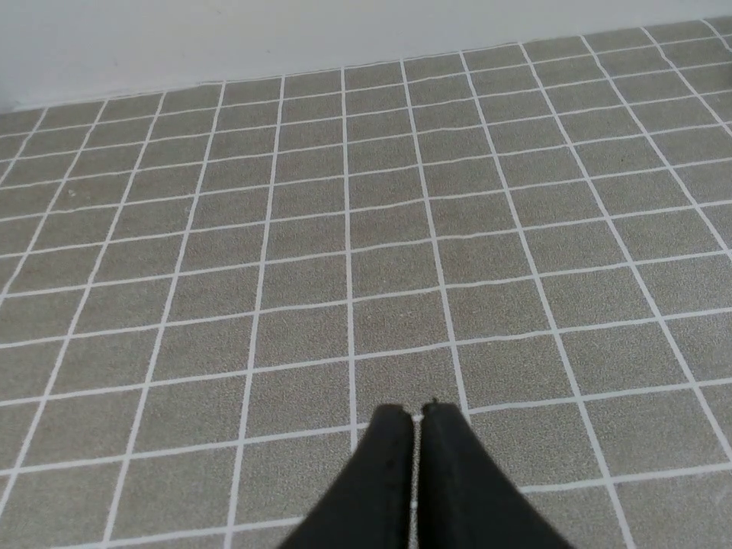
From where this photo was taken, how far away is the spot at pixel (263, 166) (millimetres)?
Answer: It's roughly 440 millimetres from the lens.
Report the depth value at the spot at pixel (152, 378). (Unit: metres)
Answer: 0.315 metres from the camera.
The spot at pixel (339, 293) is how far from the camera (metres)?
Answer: 0.343 metres from the camera.
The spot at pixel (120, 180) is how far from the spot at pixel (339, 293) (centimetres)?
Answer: About 18.8 centimetres, straight-line.
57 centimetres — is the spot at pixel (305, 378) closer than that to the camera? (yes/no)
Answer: yes
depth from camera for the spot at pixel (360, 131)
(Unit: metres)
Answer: I'd estimate 0.459 metres.
